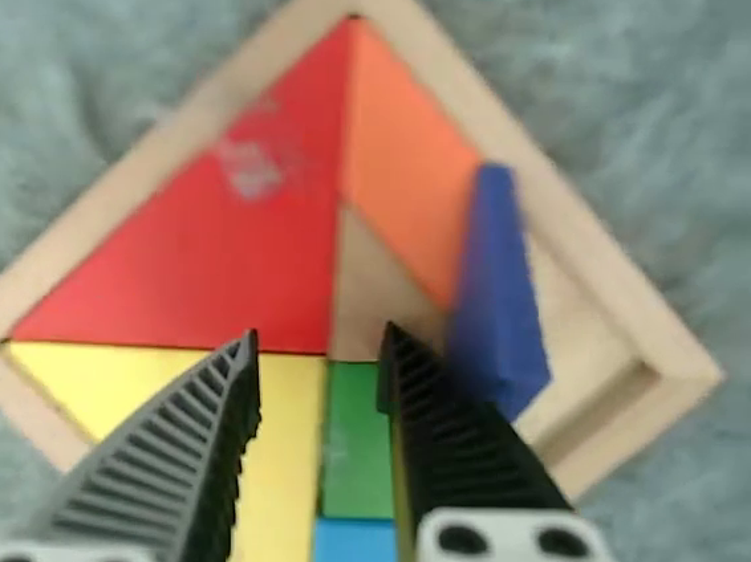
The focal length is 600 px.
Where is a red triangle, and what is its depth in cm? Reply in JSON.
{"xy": [227, 253], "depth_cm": 12.6}
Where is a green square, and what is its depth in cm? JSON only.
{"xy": [357, 452], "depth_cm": 13.2}
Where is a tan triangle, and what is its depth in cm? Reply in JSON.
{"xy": [377, 293], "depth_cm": 12.7}
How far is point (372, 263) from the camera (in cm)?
12.6
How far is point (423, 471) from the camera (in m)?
0.09
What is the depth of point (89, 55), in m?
0.13
